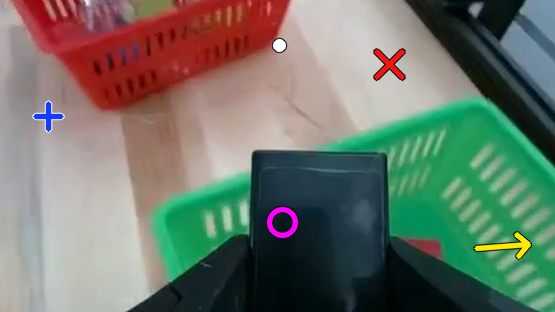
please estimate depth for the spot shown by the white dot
29.1 cm
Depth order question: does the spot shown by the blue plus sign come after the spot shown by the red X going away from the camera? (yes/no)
No
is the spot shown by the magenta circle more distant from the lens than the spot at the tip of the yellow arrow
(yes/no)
No
